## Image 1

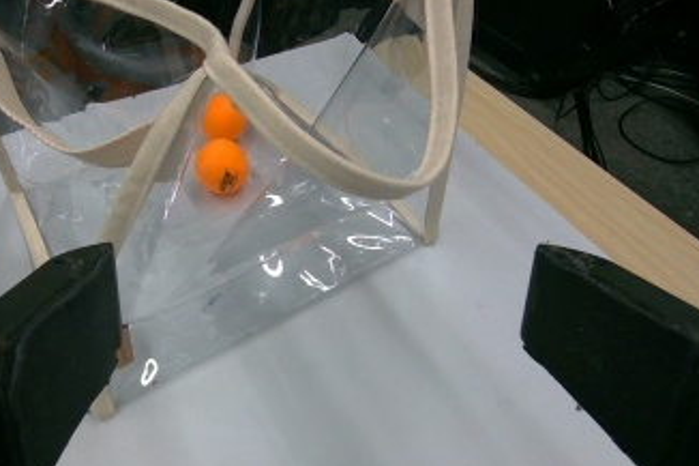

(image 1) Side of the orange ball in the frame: left.
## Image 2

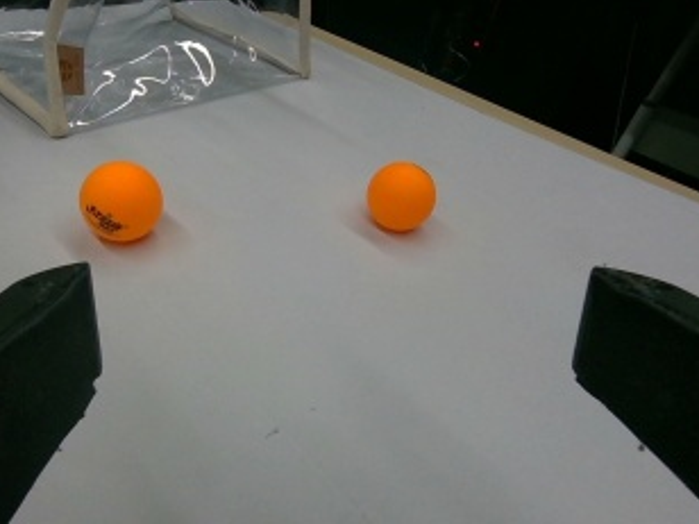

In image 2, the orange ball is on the left.
